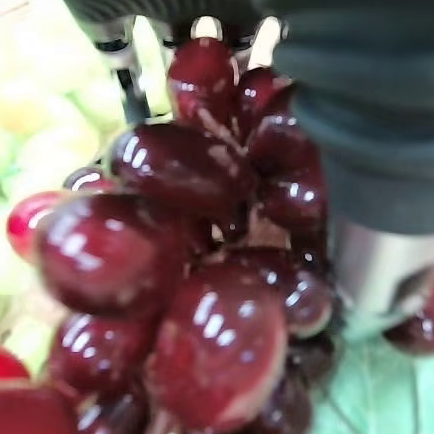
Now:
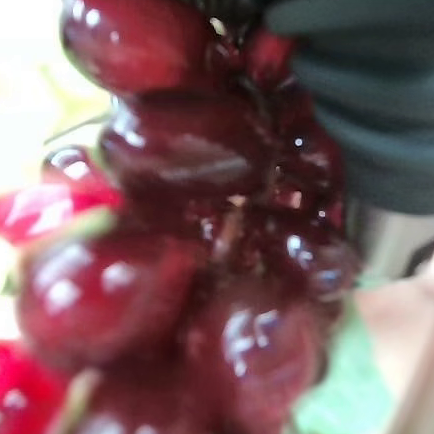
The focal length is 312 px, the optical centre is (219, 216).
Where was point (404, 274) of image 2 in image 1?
on the gripper
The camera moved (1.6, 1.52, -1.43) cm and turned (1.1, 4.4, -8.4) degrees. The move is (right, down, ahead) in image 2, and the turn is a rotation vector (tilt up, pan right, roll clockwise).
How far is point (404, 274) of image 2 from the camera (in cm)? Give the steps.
In image 1: it moves with the camera, so can't triangulate
Depth ≈ 7.9 cm
